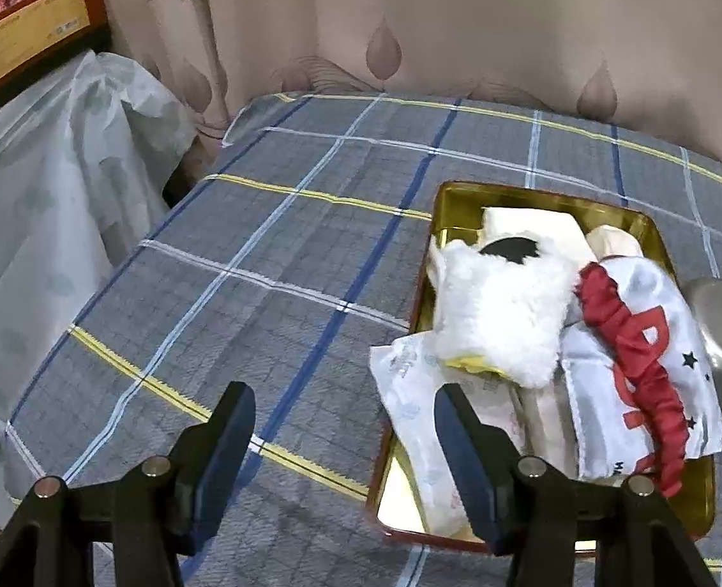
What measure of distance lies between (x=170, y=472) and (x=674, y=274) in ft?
0.931

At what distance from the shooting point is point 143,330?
0.263m

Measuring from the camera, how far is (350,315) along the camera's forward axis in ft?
0.857

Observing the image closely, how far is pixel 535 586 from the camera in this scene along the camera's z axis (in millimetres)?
44

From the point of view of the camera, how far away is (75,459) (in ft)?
0.636

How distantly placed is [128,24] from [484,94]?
645 mm

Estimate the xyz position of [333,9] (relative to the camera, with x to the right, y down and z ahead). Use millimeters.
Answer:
(-33, -381, 427)

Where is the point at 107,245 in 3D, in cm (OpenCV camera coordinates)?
(-49.2, -9.1, 64.4)

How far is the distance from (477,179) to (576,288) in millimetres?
212

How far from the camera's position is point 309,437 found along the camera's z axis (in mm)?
207

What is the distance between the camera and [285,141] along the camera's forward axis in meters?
0.425

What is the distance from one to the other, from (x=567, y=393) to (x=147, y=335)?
0.903 ft

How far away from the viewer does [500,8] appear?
34.0cm

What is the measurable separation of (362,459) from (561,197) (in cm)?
22.4

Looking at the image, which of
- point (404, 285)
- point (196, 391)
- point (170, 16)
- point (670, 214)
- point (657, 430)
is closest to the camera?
point (657, 430)

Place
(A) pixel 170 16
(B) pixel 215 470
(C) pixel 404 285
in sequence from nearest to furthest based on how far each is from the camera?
(B) pixel 215 470 < (C) pixel 404 285 < (A) pixel 170 16

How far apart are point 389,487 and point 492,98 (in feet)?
1.539

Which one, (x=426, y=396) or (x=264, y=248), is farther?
(x=264, y=248)

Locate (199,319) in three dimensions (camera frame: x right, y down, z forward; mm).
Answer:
(-117, 19, 267)

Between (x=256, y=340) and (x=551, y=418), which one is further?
(x=256, y=340)

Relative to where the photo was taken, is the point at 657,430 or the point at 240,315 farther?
the point at 240,315

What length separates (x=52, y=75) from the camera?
1.459ft

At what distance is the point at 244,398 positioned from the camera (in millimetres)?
104
